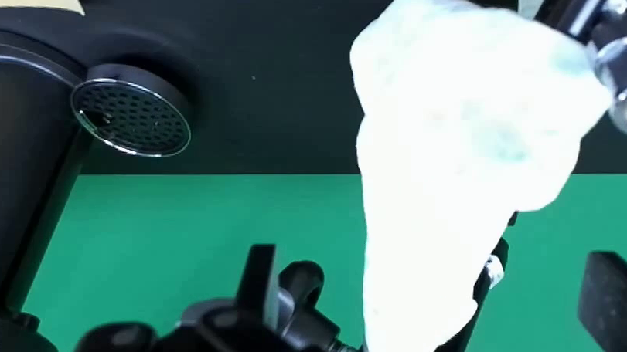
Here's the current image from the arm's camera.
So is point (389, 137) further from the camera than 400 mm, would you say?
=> No
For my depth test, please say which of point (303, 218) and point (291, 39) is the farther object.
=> Point (303, 218)
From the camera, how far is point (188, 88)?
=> About 448 mm
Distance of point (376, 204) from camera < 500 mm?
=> Yes
